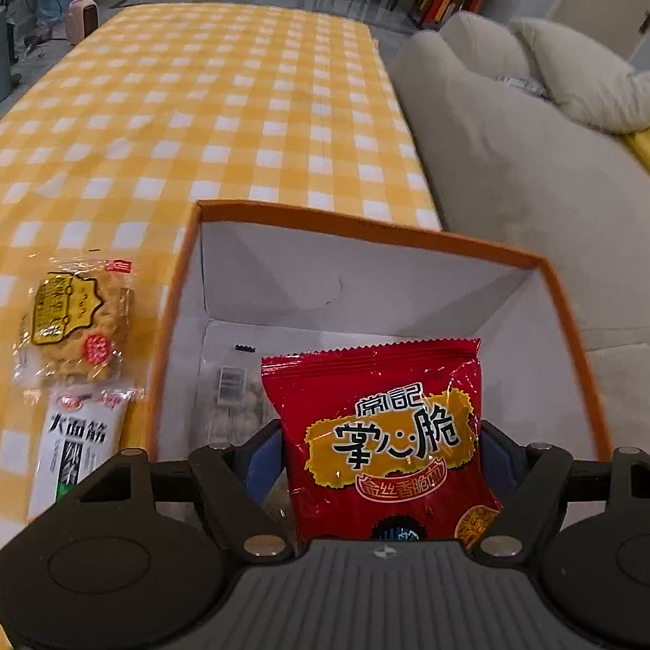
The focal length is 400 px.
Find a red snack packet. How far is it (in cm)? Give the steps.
Pixel: (381, 426)
Opposite edges: (286, 462), (477, 438)
Apparent size = √((477 - 286)² + (462 - 438)²) = 193 px
Physical size ≈ 6.5 cm
Distance = focal length · physical size / apparent size = 400 · 6.5 / 193 = 13.5 cm
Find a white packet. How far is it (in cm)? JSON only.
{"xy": [84, 419], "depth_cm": 19.3}
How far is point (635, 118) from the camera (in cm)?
76.9
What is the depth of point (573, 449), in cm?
20.2
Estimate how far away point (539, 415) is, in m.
0.235
